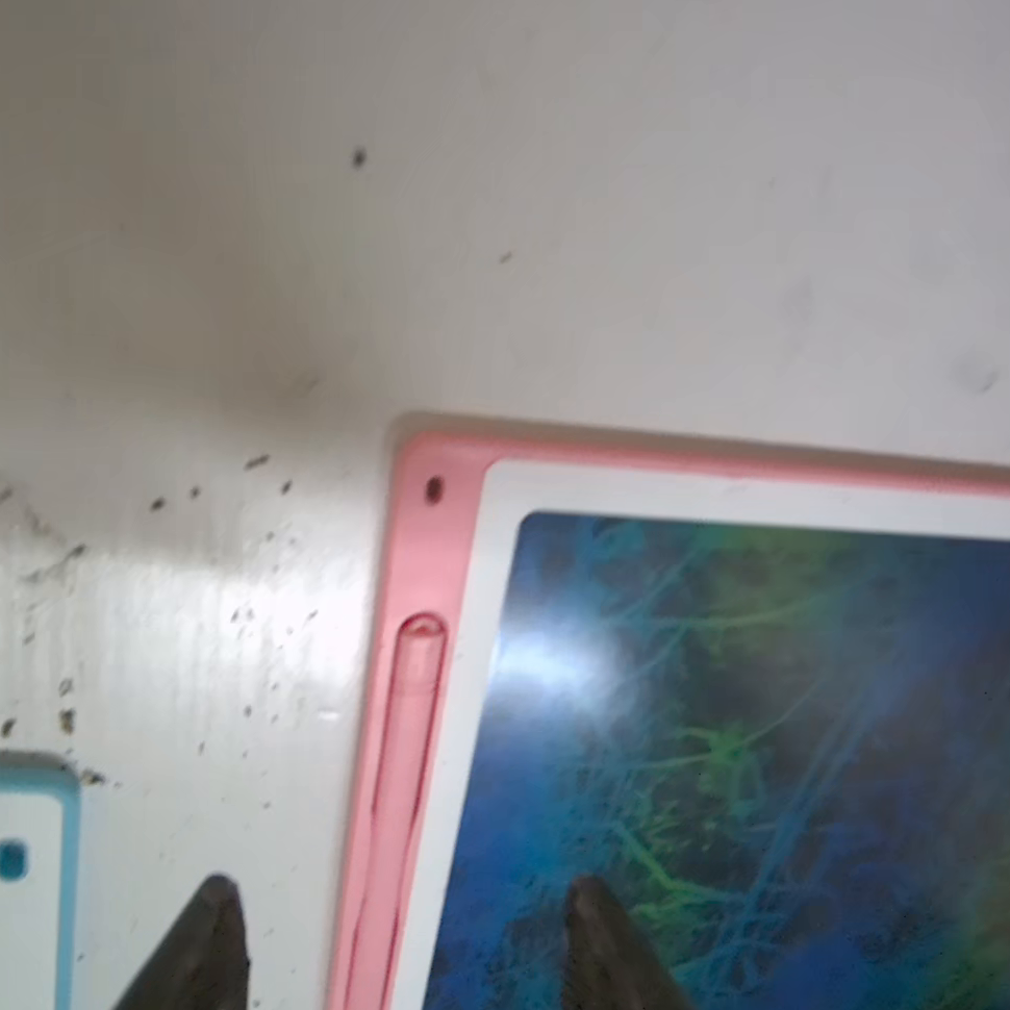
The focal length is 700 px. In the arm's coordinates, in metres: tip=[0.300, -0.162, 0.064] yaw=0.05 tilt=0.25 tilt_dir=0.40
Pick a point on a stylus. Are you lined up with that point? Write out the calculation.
Stylus: pixel (402, 817)
Where the gripper would land: (346, 678)
Offset right in the picture: about 0.011 m
Offset up in the picture: about -0.036 m
Picture right, in the arm's axes = (cos(yaw), sin(yaw)) = (cos(0.05), sin(0.05)) = (0.999, 0.050)
Picture up, in the arm's axes = (-sin(yaw), cos(yaw)) = (-0.050, 0.999)
Move = offset right * picture right + offset up * picture up = 0.011 * (0.999, 0.050) + (-0.036) * (-0.050, 0.999) = (0.013, -0.035) m
New position = tip + move = (0.300, -0.162) + (0.013, -0.035) = (0.313, -0.197) m
Distance to move = sqrt(0.013^2 + (-0.035)^2) = 0.037 m
Lined up (within 0.02 m)? 0.037 >= 0.02, so no
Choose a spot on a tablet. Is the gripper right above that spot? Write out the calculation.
Tablet: pixel (815, 503)
Where the gripper would land: (346, 678)
Offset right in the picture: about 0.097 m
Offset up in the picture: about 0.030 m
Picture right, in the arm's axes = (cos(yaw), sin(yaw)) = (cos(0.05), sin(0.05)) = (0.999, 0.050)
Picture up, in the arm's axes = (-sin(yaw), cos(yaw)) = (-0.050, 0.999)
Move = offset right * picture right + offset up * picture up = 0.097 * (0.999, 0.050) + 0.030 * (-0.050, 0.999) = (0.095, 0.035) m
New position = tip + move = (0.300, -0.162) + (0.095, 0.035) = (0.395, -0.127) m
Distance to move = sqrt(0.095^2 + 0.035^2) = 0.101 m
Lined up (within 0.02 m)? 0.101 >= 0.02, so no
